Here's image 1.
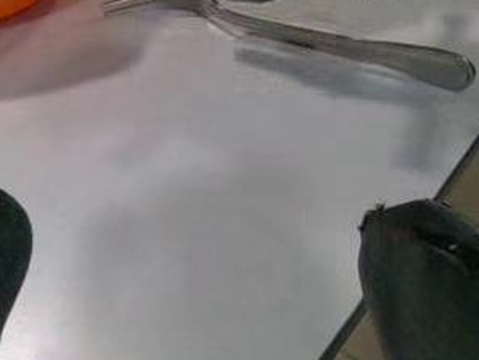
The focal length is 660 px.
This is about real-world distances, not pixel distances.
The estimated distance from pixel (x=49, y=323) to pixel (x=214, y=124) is 4.5 inches.
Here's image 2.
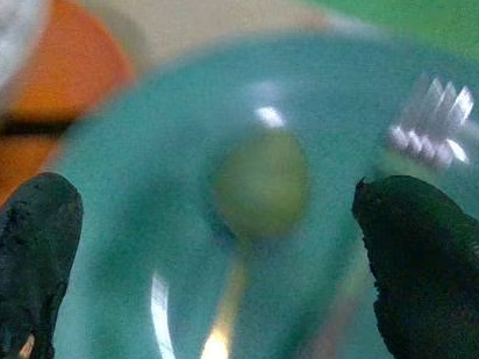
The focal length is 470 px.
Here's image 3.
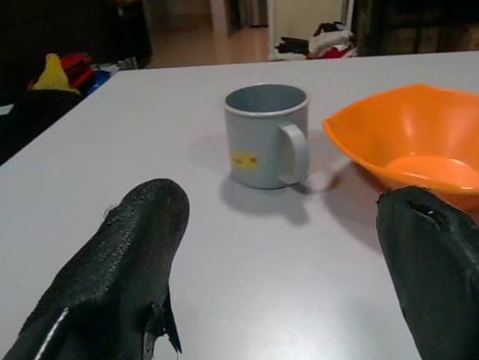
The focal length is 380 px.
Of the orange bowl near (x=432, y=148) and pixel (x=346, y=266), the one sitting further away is the orange bowl near (x=432, y=148).
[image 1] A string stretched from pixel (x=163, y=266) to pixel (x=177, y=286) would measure 0.4 inches.
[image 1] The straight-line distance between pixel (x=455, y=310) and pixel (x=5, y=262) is 2.3 inches.
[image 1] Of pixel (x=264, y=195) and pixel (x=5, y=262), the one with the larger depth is pixel (x=264, y=195).
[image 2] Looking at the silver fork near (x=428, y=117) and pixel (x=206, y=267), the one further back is the silver fork near (x=428, y=117).
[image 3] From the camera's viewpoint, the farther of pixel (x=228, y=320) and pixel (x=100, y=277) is pixel (x=228, y=320).
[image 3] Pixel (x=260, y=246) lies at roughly 11.3 inches from the camera.
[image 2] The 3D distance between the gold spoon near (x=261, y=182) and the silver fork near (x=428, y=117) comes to 2.9 inches.
